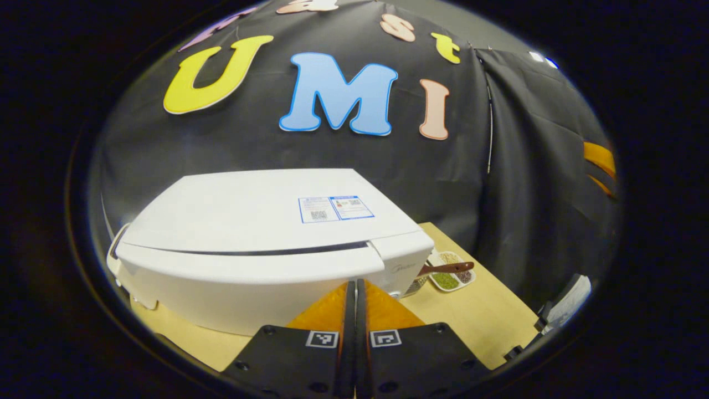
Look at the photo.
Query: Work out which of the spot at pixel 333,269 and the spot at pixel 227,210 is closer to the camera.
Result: the spot at pixel 333,269
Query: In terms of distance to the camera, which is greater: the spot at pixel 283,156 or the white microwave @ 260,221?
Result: the spot at pixel 283,156
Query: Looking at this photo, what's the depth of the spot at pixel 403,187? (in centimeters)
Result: 66.5 centimeters
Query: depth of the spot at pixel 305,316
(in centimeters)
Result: 8.3 centimeters
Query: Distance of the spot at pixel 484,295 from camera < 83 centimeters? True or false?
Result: true
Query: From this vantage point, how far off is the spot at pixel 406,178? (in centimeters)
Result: 65.3 centimeters
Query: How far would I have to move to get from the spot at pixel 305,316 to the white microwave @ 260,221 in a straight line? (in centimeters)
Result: 13.0 centimeters
